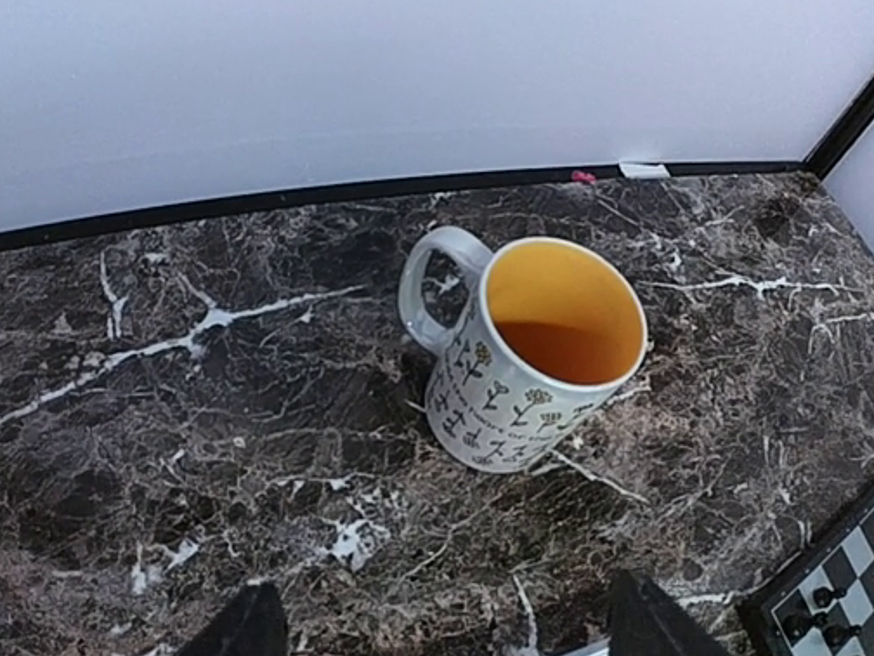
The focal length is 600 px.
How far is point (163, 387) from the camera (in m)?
0.328
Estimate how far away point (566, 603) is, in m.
0.310
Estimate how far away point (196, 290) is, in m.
0.371
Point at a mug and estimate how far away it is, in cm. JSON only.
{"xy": [547, 339], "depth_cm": 34.3}
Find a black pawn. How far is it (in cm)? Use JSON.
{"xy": [824, 597], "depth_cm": 31.7}
